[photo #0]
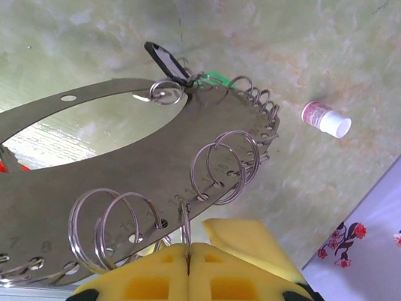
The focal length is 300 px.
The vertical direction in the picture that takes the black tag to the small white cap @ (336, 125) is down.
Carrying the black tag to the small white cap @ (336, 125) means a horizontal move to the right in the frame.
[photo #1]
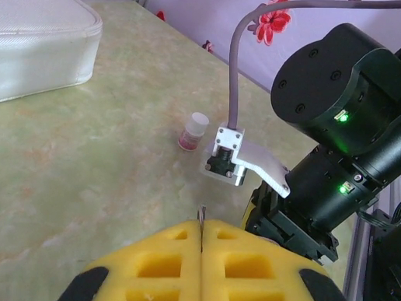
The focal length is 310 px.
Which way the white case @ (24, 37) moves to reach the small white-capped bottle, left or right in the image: right.
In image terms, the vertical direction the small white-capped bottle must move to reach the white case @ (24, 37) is up.
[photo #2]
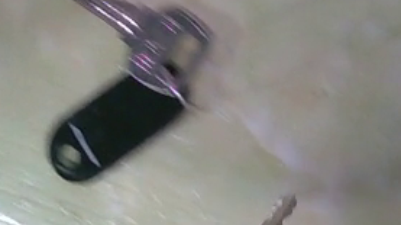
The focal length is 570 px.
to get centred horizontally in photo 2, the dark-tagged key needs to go right.
